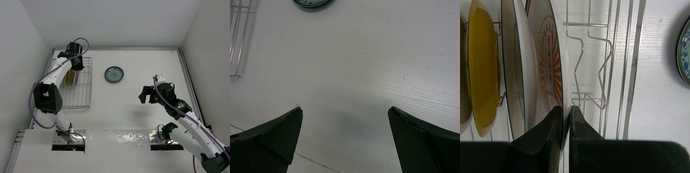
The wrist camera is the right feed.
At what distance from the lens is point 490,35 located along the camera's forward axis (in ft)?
0.549

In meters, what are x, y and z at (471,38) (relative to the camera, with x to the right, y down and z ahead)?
(-0.082, -0.038, 0.143)

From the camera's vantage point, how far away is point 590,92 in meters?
0.304

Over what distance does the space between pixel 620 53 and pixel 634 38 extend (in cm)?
3.1

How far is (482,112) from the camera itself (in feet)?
0.531

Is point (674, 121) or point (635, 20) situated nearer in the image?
point (635, 20)

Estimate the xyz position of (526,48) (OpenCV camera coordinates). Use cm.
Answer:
(-3.3, -2.6, 12.3)

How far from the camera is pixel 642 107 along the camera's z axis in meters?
0.316

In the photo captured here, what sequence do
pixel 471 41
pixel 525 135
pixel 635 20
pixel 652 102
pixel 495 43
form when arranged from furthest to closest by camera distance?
pixel 652 102 > pixel 635 20 > pixel 495 43 > pixel 471 41 > pixel 525 135

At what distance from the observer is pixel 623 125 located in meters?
0.326

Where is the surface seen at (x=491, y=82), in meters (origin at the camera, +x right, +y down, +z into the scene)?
(-0.077, -0.004, 0.167)

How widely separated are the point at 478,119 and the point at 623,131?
9.67 inches

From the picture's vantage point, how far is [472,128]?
0.310 meters

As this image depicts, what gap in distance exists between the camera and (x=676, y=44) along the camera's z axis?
26.9 cm

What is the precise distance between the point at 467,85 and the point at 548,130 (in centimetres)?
11.9

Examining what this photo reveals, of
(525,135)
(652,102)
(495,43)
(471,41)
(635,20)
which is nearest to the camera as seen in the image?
(525,135)

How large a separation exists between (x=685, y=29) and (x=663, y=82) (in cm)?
8.6

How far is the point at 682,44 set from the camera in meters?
0.270

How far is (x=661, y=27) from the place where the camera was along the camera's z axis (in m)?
0.279

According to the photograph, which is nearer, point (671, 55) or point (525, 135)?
point (525, 135)

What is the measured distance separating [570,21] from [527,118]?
0.601 feet

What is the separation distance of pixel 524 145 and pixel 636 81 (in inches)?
10.27
